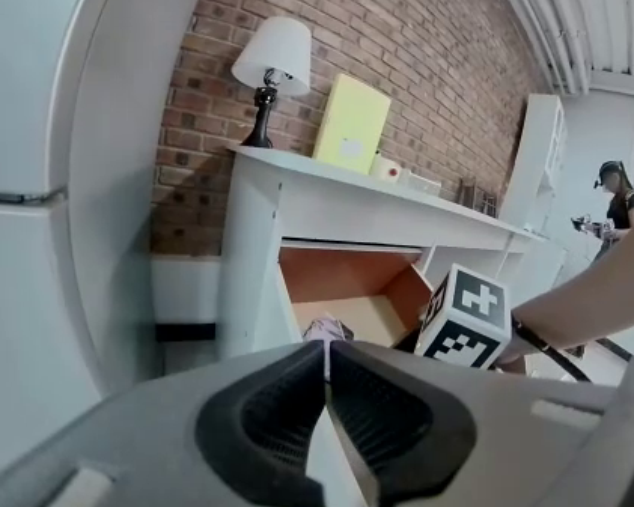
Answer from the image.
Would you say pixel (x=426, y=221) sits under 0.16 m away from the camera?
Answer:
Nope
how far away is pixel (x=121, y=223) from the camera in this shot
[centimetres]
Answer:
About 31.2 cm
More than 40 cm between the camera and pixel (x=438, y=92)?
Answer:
Yep
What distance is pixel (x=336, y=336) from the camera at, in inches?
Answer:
About 11.0 in
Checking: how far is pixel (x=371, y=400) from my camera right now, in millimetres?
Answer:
About 83 mm
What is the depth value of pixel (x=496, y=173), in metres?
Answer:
About 1.410 m
